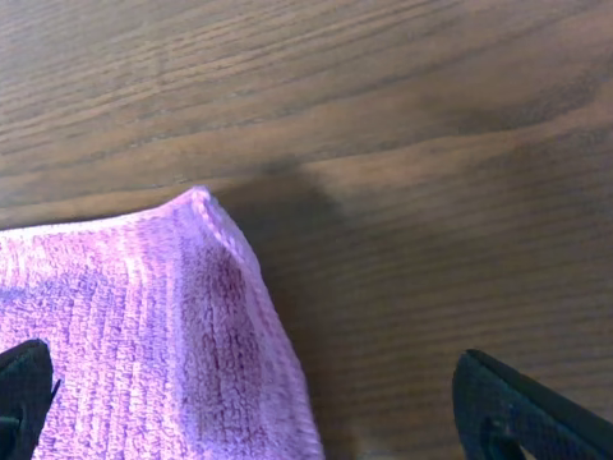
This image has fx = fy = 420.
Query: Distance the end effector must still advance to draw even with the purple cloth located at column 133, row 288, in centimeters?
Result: 7.1
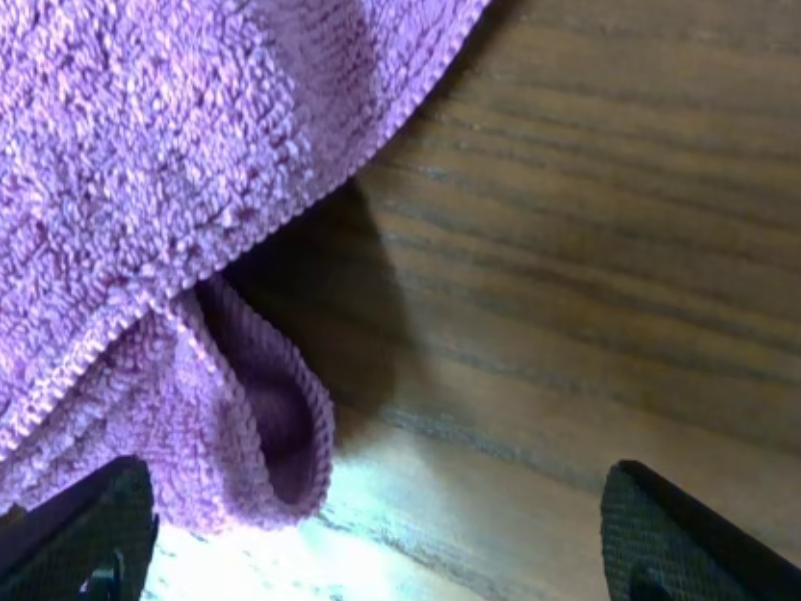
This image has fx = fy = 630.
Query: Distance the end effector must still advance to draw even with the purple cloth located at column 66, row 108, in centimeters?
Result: 3.4
